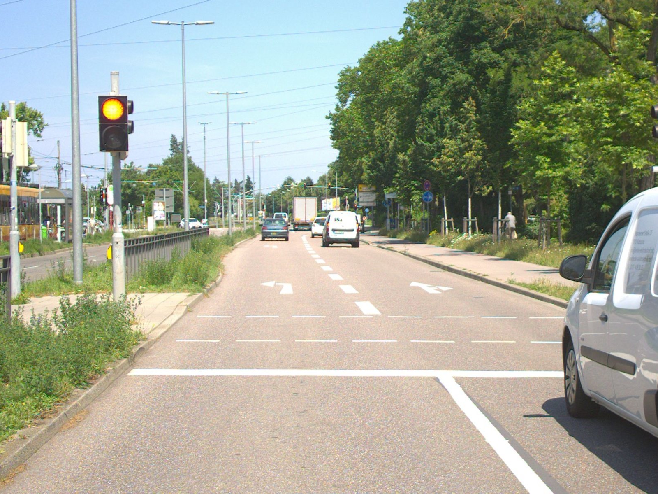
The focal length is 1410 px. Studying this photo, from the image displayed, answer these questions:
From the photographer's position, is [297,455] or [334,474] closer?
[334,474]

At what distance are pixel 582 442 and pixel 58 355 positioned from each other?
441cm

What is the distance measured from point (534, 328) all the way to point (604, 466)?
33.8ft

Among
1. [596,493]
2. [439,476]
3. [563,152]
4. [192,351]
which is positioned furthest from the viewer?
[563,152]

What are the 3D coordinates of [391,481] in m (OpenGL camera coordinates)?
(0.36, -1.35, -8.18)

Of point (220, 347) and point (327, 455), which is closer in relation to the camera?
point (327, 455)

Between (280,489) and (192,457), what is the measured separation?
3.71 ft

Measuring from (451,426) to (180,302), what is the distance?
490 inches

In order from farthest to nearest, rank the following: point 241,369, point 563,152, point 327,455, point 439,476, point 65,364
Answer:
1. point 563,152
2. point 241,369
3. point 65,364
4. point 327,455
5. point 439,476

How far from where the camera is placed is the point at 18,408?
962cm

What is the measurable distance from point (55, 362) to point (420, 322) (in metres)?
8.91

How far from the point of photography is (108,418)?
1049cm

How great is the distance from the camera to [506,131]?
52.1 metres

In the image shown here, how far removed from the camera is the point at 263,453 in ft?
30.0

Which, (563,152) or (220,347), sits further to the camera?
(563,152)

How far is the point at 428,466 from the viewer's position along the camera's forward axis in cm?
867

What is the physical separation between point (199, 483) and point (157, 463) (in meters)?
0.82

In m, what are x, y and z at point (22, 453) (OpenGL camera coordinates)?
(-1.81, -1.21, -8.32)

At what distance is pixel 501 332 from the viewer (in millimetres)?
18363

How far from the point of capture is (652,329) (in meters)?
8.23

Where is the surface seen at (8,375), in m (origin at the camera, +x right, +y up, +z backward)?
(-2.62, -1.04, -11.55)

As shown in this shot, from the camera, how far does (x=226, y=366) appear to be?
14266 mm

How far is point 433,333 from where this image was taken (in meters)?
18.2
